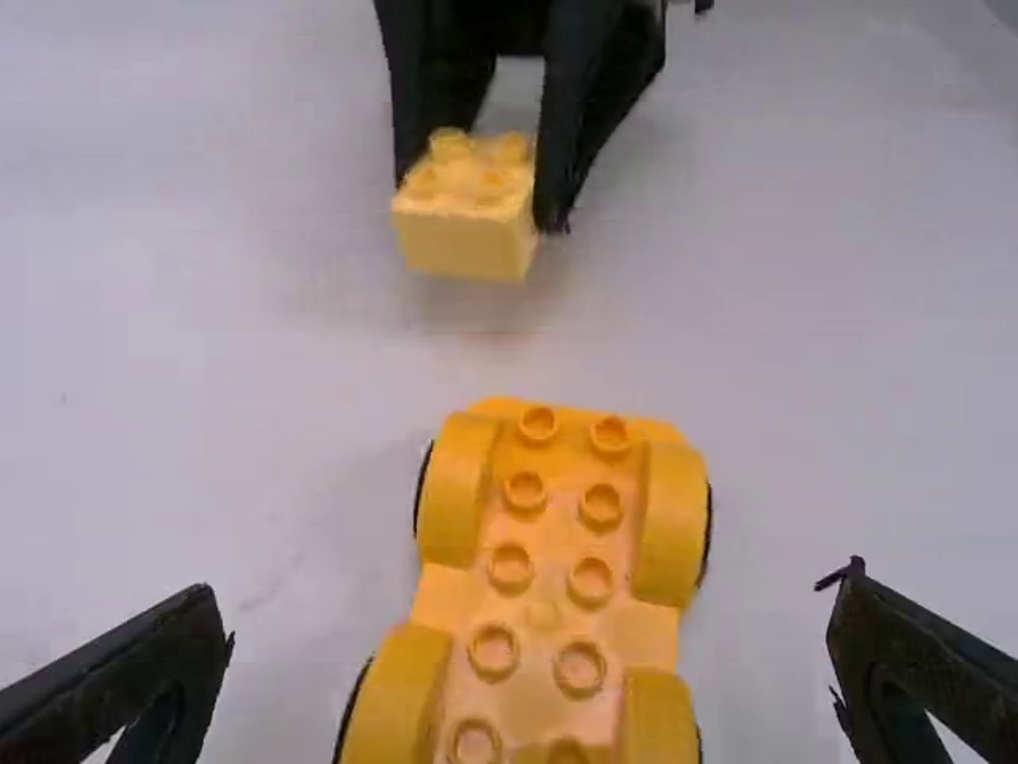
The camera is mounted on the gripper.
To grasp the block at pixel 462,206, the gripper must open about 0.034 metres.
